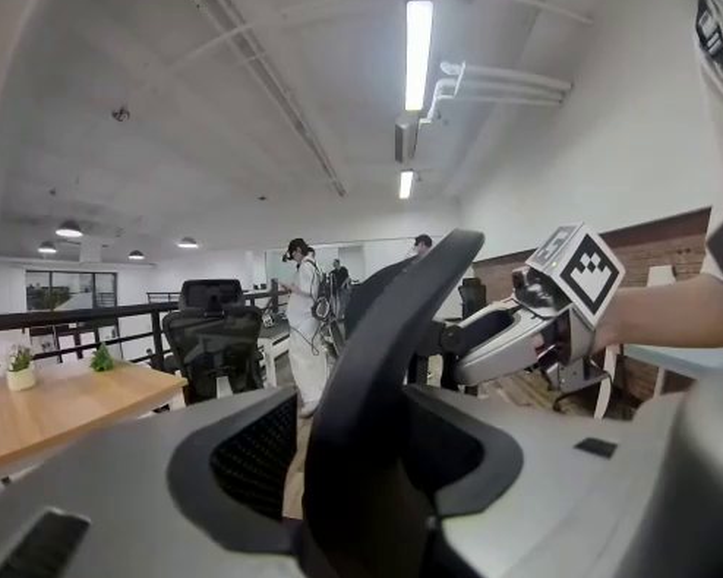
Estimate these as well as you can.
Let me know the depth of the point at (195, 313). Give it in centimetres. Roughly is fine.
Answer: approx. 86 centimetres
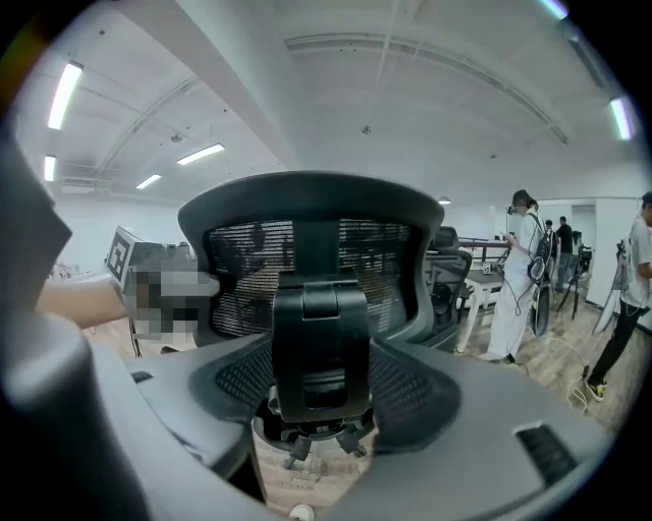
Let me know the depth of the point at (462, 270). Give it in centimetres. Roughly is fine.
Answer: approx. 77 centimetres
